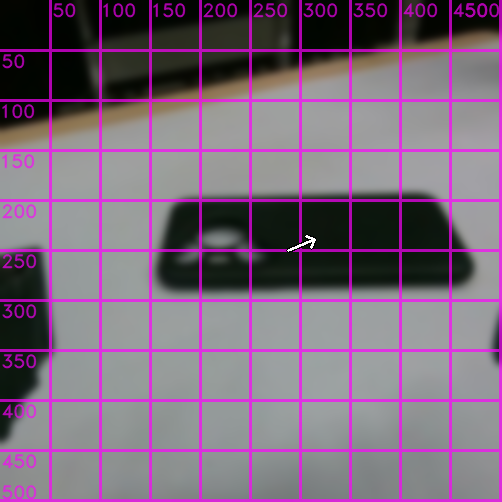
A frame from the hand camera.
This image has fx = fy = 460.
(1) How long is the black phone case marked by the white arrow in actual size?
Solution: ~16.1 cm
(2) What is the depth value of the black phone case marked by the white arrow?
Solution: ~25.0 cm
